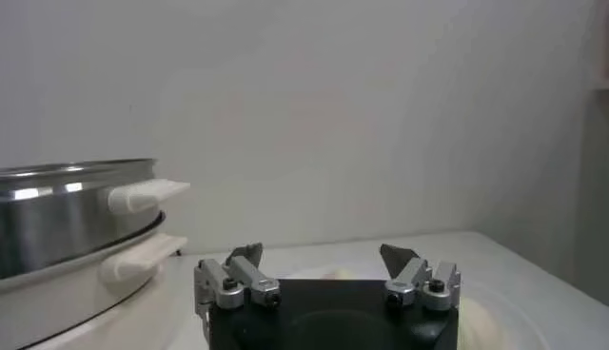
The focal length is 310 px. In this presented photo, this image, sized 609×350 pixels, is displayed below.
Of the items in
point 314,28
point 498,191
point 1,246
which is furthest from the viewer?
point 498,191

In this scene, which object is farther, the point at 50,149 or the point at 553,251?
the point at 553,251

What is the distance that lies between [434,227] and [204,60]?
573mm

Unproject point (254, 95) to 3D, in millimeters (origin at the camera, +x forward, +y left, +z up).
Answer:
(597, 103, 155)

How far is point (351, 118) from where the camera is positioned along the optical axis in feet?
1.98

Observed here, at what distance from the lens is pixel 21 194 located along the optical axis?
22.4cm

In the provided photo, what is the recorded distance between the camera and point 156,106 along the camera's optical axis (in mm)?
602

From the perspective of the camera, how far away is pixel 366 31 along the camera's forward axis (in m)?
0.57

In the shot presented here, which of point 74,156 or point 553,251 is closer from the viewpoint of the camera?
point 74,156

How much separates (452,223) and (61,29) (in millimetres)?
856

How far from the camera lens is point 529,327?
14.38 inches

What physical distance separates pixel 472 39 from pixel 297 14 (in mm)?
334

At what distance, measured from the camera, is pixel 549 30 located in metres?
0.60

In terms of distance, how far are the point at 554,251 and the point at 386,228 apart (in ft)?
1.31

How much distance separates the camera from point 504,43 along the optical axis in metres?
0.60

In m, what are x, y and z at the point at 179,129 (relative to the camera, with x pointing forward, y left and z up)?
(0.610, 0.253, 0.092)

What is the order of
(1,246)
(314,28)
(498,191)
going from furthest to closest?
1. (498,191)
2. (314,28)
3. (1,246)

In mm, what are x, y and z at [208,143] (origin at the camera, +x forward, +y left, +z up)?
(615, 196, 66)

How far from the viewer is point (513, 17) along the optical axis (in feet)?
1.92

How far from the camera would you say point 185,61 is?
0.59m

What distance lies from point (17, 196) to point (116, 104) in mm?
441

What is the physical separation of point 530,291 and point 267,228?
45.5 centimetres
